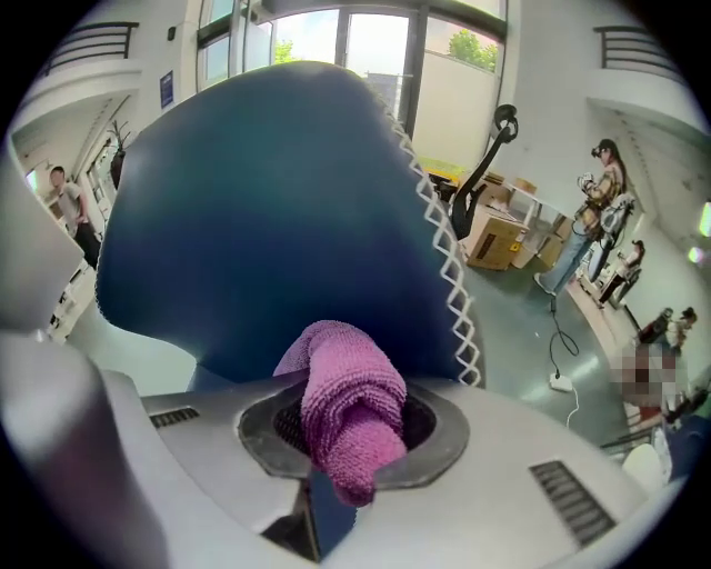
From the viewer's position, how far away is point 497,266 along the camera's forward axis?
1.288 metres

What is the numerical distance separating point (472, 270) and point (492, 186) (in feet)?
2.837

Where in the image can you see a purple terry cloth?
(349,399)

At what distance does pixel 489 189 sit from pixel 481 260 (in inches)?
28.00

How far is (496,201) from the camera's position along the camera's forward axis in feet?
4.044

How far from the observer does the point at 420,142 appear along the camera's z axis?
4.861 ft

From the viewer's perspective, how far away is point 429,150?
1.524 m

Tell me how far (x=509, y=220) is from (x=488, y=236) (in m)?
0.237

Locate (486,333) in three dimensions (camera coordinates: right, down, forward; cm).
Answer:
(81.5, 33.1, 89.0)

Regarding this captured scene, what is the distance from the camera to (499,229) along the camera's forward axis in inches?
41.65

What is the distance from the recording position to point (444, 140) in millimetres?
1412

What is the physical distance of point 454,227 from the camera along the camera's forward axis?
837 mm

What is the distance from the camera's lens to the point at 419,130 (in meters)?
1.389

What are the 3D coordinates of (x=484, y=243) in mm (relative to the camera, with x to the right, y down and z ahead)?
(1050, -317, 1176)
